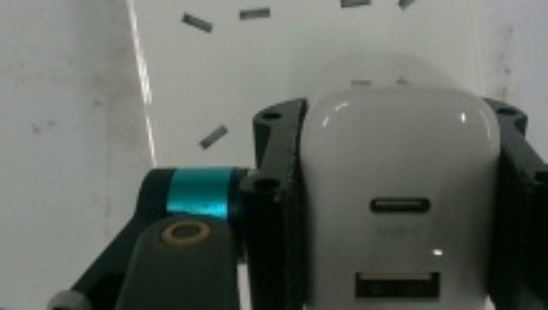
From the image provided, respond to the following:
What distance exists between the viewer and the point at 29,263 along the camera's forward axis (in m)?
0.174

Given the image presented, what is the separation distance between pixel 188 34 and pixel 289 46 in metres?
0.025

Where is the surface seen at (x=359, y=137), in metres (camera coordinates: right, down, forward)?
(0.013, -0.003, 0.082)

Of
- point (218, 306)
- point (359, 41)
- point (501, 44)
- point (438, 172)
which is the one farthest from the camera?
point (501, 44)

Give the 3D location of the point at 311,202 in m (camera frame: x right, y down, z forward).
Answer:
(0.006, 0.007, 0.084)

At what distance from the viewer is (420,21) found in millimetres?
137

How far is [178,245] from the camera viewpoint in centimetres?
7.0

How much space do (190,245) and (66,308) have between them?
1.6cm

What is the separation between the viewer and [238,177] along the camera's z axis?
82 millimetres

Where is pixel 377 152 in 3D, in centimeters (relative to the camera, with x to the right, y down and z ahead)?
(1.6, 0.0, 8.1)

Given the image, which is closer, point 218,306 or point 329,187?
point 218,306

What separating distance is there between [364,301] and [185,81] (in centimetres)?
7.7

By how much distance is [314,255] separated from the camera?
0.087 meters

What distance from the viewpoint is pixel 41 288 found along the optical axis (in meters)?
0.174

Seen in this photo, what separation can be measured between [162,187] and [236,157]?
0.194 ft

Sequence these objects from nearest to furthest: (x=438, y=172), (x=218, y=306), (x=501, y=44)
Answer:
(x=218, y=306), (x=438, y=172), (x=501, y=44)

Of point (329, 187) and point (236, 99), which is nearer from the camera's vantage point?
point (329, 187)

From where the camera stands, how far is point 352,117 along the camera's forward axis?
0.082m

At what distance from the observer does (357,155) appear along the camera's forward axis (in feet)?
0.268

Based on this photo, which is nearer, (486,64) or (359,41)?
(359,41)

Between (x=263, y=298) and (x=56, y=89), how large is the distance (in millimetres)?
117

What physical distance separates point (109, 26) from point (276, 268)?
11.6cm

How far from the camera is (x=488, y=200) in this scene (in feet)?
0.269
